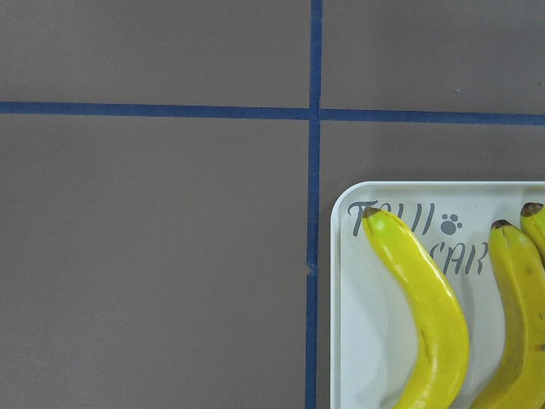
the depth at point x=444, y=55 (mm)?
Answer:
351 mm
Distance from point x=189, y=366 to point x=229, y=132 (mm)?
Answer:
208 mm
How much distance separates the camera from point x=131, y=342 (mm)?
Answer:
344 mm
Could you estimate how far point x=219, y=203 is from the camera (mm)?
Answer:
344 mm
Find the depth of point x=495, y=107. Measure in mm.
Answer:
356 mm
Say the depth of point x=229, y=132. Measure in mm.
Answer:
342 mm
